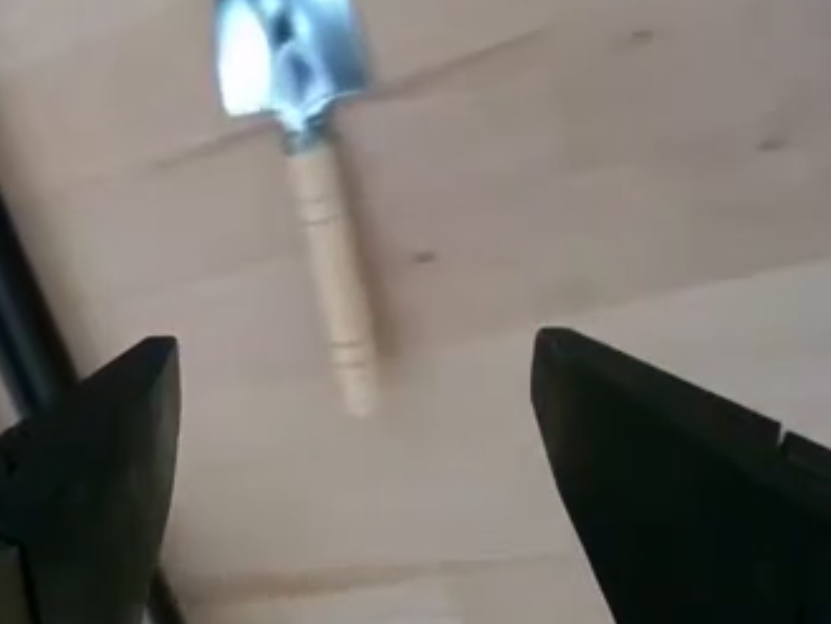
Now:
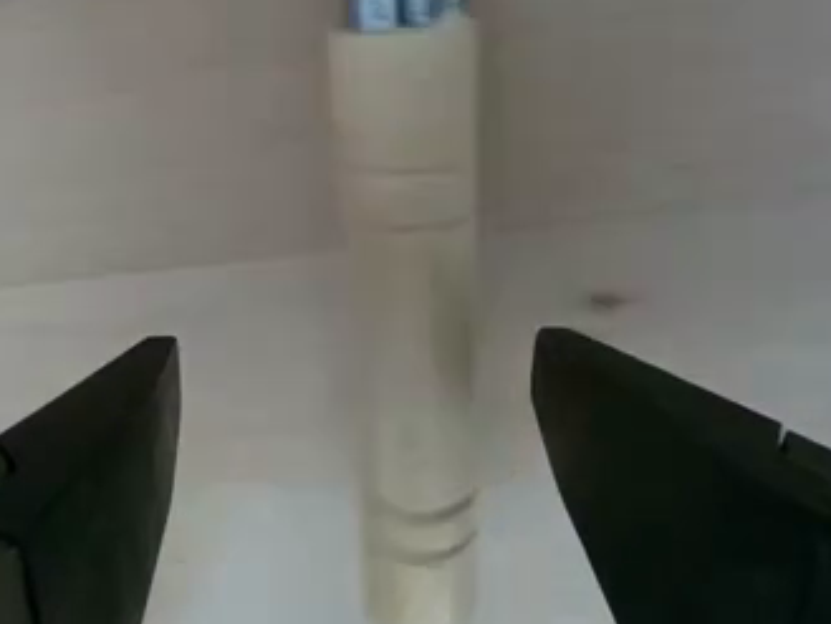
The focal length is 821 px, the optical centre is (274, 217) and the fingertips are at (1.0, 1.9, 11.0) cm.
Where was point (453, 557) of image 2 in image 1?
[364, 366]
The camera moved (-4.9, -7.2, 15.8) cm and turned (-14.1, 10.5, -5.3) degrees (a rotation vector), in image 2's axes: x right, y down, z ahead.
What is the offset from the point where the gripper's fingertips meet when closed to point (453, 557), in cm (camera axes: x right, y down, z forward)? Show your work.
Match in image 1: (364, 366)
Lens distortion: small
Without the rotation = (364, 366) rotated by (14.1, -10.5, 5.3) degrees = (208, 162)
Shift in y = 162 - 557 = -395 px
Pixels from centre = 162 - 217 = -55 px
Depth = (focal length * move down - pixels from centre * move ahead) / shift = (821 * (-7.2) - (-55) * 15.8) / (-395) = (-5911.2 - (-869)) / (-395) = -5042.2 / (-395) = 12.8 cm
Right of the camera = (x - centre x) * depth / focal length = (453 - 274) * 12.8 / 821 = 2.8 cm
Down from the camera = (y - centre y) * depth / focal length = (557 - 217) * 12.8 / 821 = 5.3 cm
From the fingertips = (right, down, depth) - fingertips = (2.8, 5.3, 12.8) - (1.0, 1.9, 11.0) = (1.8, 3.4, 1.8) cm
Is that point where the fingertips would close? no
